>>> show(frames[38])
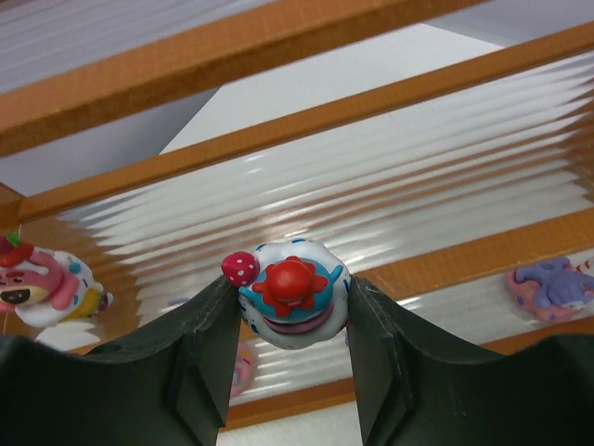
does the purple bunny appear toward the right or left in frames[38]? Right
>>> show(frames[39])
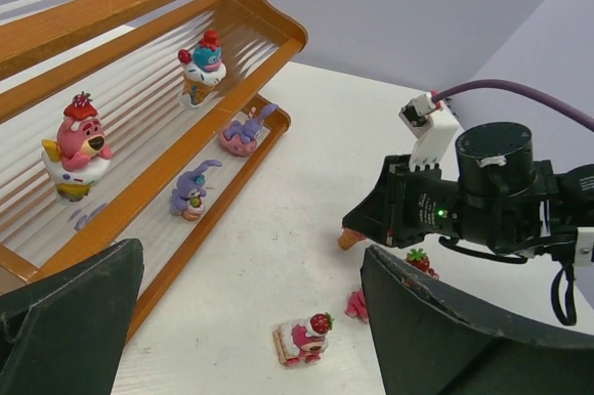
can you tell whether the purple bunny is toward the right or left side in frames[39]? Left
